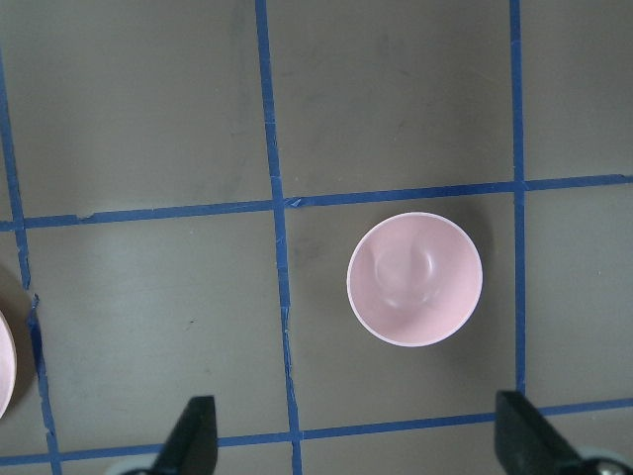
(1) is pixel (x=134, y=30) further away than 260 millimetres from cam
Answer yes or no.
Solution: Yes.
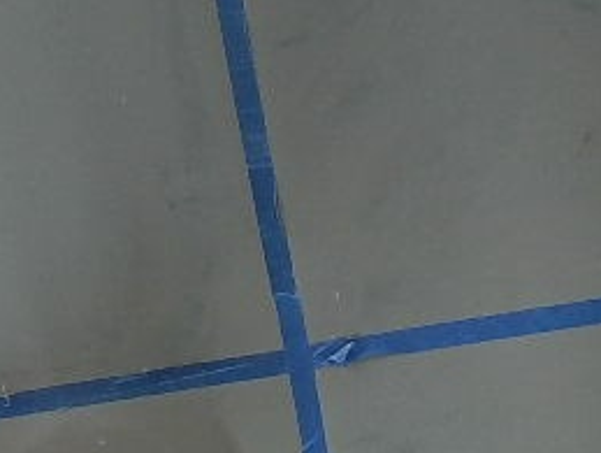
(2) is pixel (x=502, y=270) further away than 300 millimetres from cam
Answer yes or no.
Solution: Yes.
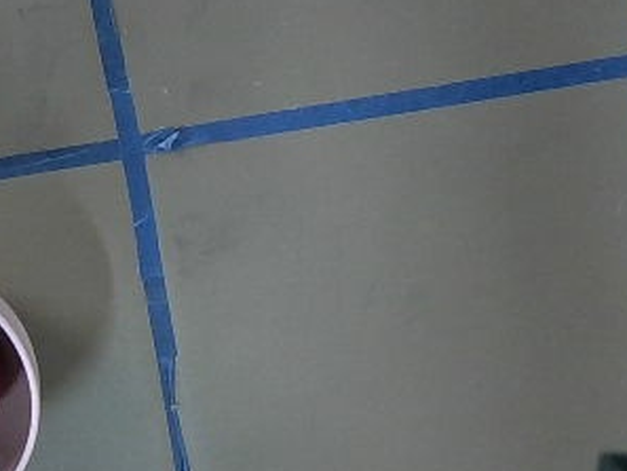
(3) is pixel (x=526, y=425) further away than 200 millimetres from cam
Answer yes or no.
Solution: Yes.
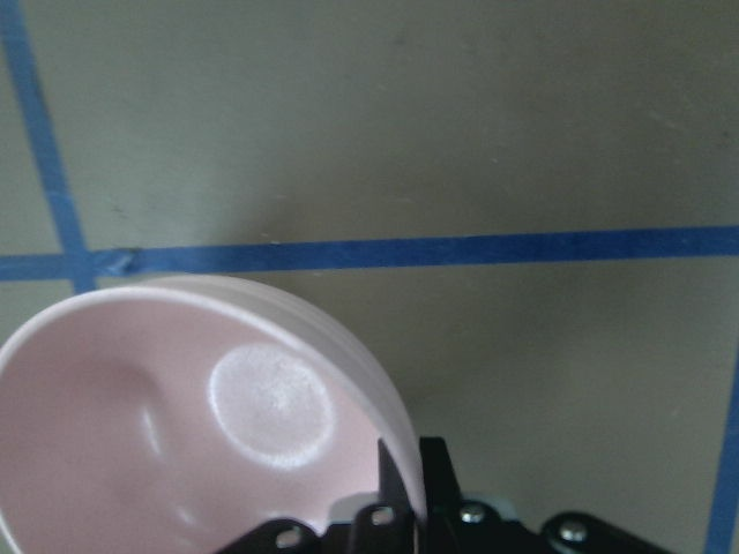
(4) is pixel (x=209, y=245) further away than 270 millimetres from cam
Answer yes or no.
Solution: No.
